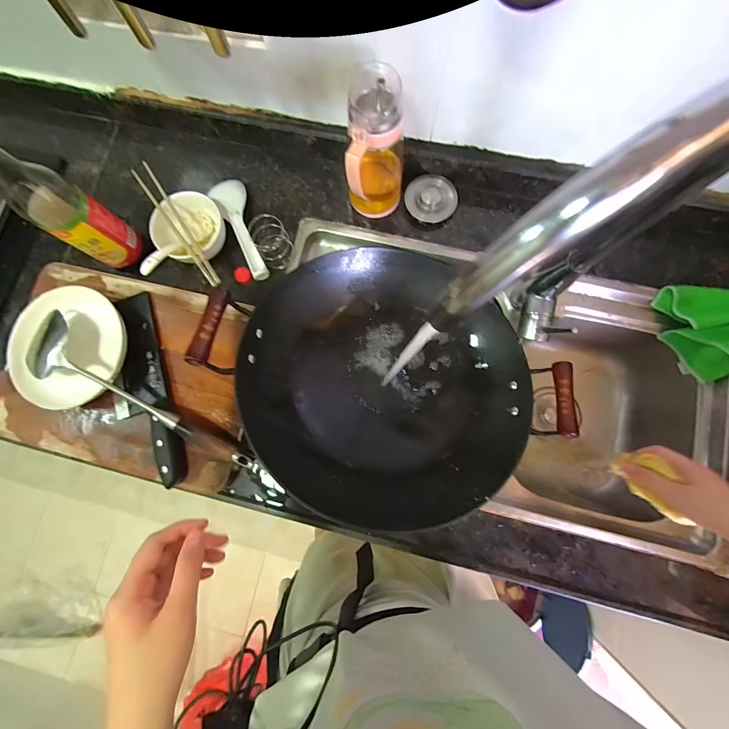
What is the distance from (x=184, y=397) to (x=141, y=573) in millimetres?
286

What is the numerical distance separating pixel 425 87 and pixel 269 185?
11.31 inches

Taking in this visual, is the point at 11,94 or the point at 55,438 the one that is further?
the point at 11,94

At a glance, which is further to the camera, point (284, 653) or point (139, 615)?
point (284, 653)

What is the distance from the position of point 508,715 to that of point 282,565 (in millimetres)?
1179

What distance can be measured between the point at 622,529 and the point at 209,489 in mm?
614

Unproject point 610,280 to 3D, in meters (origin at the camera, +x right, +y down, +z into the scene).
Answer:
(0.403, -0.138, 0.537)

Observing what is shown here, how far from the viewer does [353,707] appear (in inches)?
9.03

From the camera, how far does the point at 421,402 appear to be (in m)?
0.561

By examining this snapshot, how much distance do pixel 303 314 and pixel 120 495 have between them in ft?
3.811

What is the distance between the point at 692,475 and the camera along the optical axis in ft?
1.166

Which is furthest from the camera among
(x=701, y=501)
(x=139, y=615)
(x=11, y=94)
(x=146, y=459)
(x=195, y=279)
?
(x=11, y=94)

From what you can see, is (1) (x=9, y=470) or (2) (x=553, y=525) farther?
(1) (x=9, y=470)

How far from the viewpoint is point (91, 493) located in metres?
1.218

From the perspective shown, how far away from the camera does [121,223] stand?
0.485 meters

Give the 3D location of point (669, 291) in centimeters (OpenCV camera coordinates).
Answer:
(48.2, -11.6, 51.8)

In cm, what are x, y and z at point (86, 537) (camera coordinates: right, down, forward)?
(-102.0, 63.4, 120.1)

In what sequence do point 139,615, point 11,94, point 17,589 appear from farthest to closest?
point 17,589 → point 11,94 → point 139,615

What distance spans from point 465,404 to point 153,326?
1.653 feet

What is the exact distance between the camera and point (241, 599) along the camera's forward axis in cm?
114.8

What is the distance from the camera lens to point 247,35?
33.8cm

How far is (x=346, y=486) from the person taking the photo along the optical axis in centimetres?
45.7

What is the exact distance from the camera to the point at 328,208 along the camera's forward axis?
0.559m
